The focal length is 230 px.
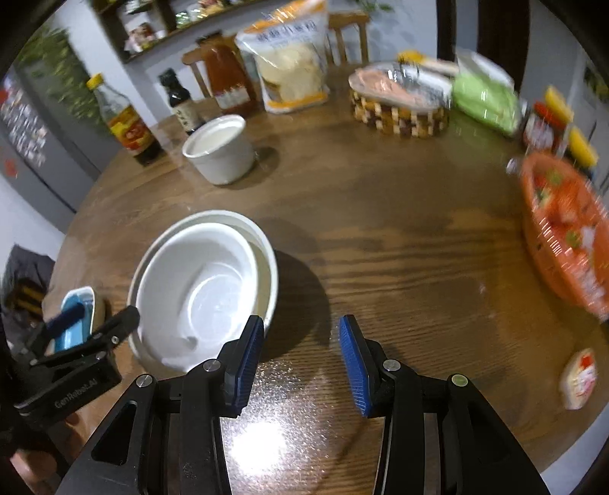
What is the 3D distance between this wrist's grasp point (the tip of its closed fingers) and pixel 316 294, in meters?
0.068

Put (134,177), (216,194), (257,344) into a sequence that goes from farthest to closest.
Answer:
1. (134,177)
2. (216,194)
3. (257,344)

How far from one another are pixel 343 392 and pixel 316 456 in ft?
0.195

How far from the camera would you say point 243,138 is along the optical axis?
244 mm

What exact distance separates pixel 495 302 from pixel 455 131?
0.862ft

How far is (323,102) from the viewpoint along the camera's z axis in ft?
1.131

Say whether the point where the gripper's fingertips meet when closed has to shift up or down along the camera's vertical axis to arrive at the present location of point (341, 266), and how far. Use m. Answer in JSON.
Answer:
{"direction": "up", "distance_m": 0.031}

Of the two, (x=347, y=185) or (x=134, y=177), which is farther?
(x=134, y=177)

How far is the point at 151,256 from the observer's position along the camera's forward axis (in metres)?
0.183

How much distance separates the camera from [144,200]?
1.081 ft

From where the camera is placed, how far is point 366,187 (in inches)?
9.35

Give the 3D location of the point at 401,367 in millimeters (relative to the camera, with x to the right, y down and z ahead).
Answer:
(37, 40, 76)

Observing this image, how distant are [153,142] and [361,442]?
57.2cm

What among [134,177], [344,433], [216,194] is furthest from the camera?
[134,177]

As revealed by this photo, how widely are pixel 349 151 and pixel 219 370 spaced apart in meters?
0.278

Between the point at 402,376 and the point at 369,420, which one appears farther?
the point at 369,420

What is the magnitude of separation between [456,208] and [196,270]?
269 millimetres

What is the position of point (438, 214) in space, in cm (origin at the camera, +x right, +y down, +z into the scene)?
(13.7, -4.7, 20.6)

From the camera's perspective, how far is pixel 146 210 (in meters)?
0.312

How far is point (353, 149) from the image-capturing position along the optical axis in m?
0.271

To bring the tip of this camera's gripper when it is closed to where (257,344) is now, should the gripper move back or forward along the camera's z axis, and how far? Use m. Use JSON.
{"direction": "back", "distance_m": 0.027}

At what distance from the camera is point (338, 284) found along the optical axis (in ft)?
0.644

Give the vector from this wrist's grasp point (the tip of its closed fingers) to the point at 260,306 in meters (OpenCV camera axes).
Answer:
(-0.027, -0.007, 0.016)

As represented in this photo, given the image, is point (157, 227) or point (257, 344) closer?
point (257, 344)

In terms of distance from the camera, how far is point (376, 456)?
0.125 metres

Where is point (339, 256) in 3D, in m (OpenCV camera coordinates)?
(0.033, -0.004, 0.208)

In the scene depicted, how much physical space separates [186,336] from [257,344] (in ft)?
0.418
